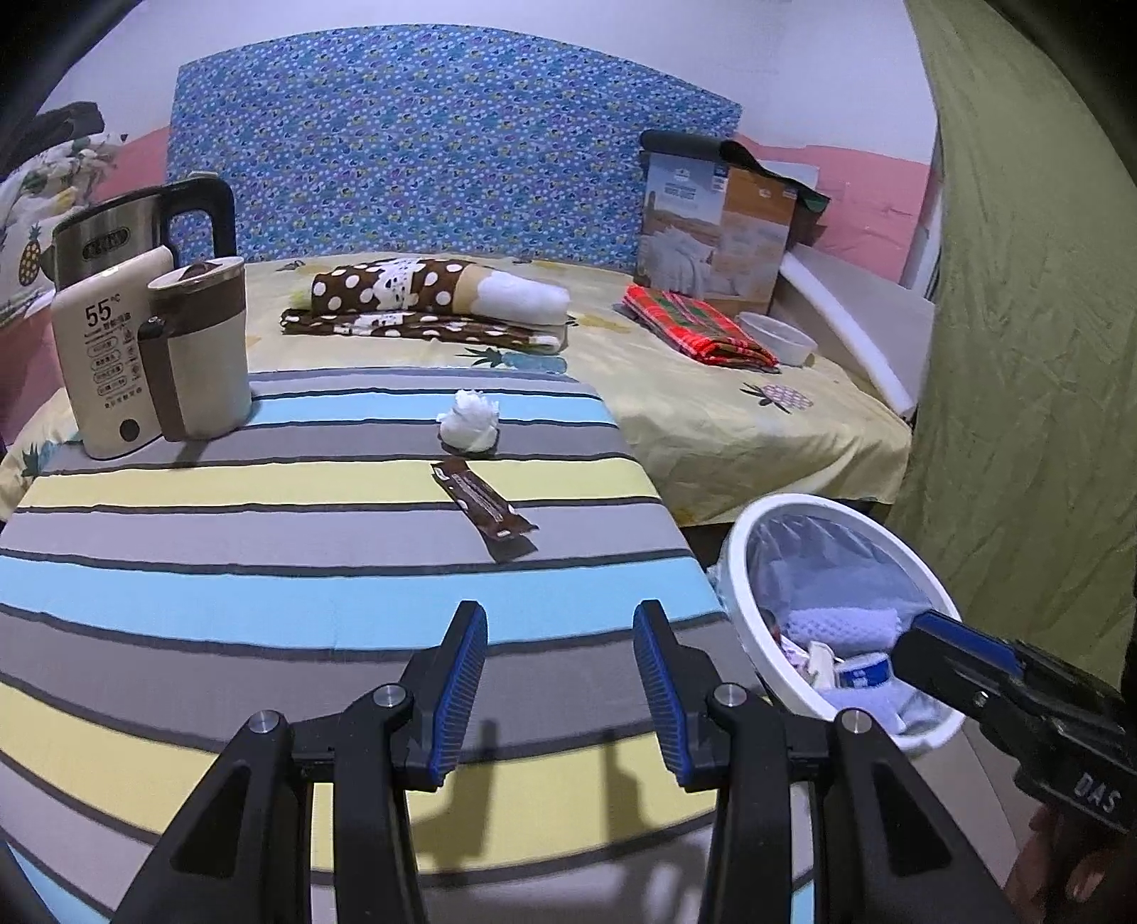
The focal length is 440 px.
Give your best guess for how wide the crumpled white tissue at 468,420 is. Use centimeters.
About 4.2 centimeters.
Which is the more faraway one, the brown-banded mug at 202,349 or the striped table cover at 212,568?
The brown-banded mug.
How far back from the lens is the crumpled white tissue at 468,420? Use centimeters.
About 29.1 centimeters.
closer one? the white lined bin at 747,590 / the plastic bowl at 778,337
The white lined bin.
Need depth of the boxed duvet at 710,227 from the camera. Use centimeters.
About 97.4 centimeters.
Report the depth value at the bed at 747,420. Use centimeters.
About 64.9 centimeters.
